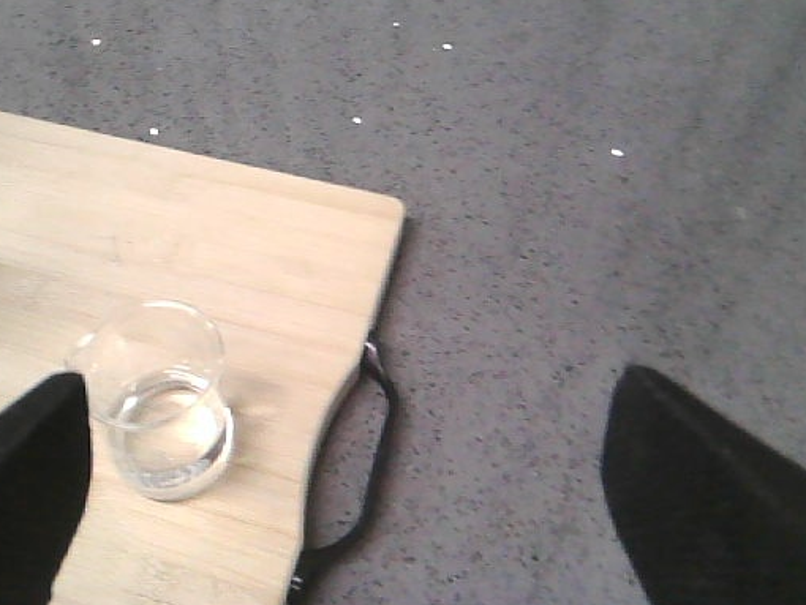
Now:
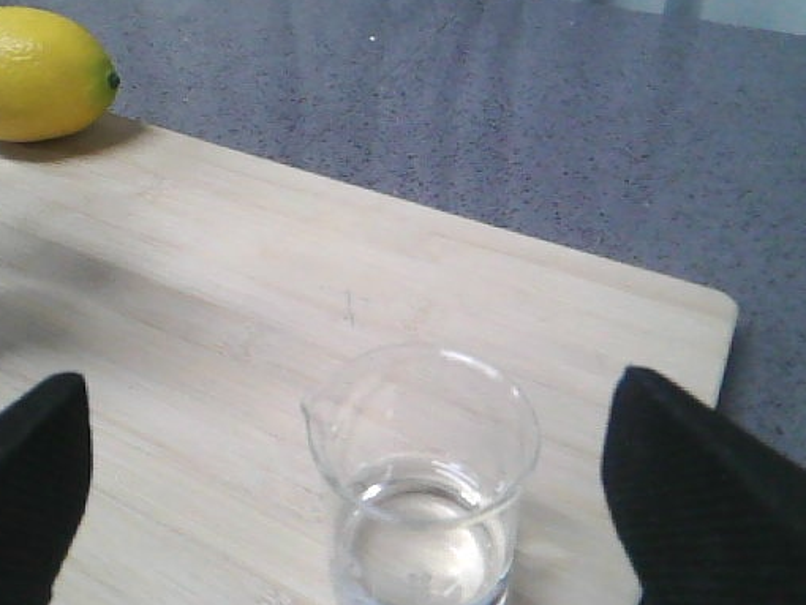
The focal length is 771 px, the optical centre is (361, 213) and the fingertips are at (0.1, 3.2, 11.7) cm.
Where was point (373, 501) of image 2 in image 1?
[132, 410]
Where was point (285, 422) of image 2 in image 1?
[72, 353]
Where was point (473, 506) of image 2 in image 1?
[202, 390]
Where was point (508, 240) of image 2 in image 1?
[241, 174]
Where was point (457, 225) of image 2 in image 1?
[201, 164]
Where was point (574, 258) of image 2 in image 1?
[292, 183]
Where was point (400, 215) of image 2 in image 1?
[154, 161]
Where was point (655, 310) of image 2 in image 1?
[346, 219]
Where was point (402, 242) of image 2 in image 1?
[156, 186]
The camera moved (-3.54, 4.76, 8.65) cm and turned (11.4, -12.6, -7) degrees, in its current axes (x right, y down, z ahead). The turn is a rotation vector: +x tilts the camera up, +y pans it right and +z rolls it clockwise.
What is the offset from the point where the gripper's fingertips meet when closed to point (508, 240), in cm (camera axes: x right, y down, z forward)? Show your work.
Match in image 1: (241, 174)
Lens distortion: small
With the camera's turn undone = (241, 174) rotated by (-11.4, 12.6, 7) degrees = (408, 324)
Parallax in x = 408 - 508 = -100 px
Pixels from centre = 408 - 361 = 47 px
Depth = (focal length * move right - pixels from centre * move ahead) / parallax = (771 * (-3.54) - 47 * 8.65) / (-100) = (-2729.34 - 406.55) / (-100) = -3135.89 / (-100) = 31.4 cm
Right of the camera = (x - centre x) * depth / focal length = (508 - 361) * 31.4 / 771 = 6.0 cm
Down from the camera = (y - centre y) * depth / focal length = (240 - 213) * 31.4 / 771 = 1.1 cm
Offset = (right, down, depth) - fingertips = (6.0, 1.1, 31.4) - (0.1, 3.2, 11.7) = (5.9, -2.1, 19.7) cm
Between the fingers? no
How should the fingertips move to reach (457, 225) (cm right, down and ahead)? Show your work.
Match in image 1: (201, 164)
Lens distortion: small
With the camera's turn undone = (201, 164) rotated by (-11.4, 12.6, 7) degrees = (370, 309)
Parallax in x = 370 - 457 = -87 px
Pixels from centre = 370 - 361 = 9 px
Depth = (focal length * move right - pixels from centre * move ahead) / parallax = (771 * (-3.54) - 9 * 8.65) / (-87) = (-2729.34 - 77.85) / (-87) = -2807.19 / (-87) = 32.3 cm
Right of the camera = (x - centre x) * depth / focal length = (457 - 361) * 32.3 / 771 = 4.0 cm
Down from the camera = (y - centre y) * depth / focal length = (225 - 213) * 32.3 / 771 = 0.5 cm
Offset = (right, down, depth) - fingertips = (4.0, 0.5, 32.3) - (0.1, 3.2, 11.7) = (3.9, -2.7, 20.6) cm
Between the fingers? no
